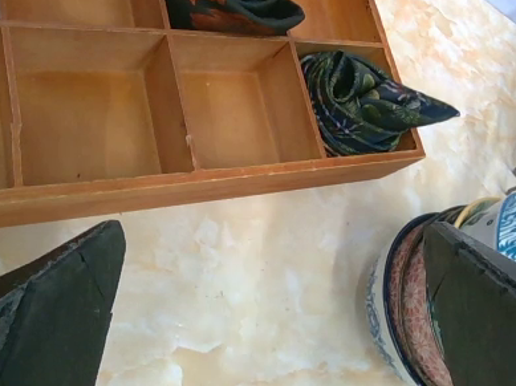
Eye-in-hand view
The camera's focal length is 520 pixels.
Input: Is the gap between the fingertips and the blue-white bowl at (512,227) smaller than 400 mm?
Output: yes
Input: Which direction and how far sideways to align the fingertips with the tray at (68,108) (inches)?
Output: left: 4.6
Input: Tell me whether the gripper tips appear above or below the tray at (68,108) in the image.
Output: below
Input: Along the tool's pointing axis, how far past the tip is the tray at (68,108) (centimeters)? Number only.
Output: 13.2
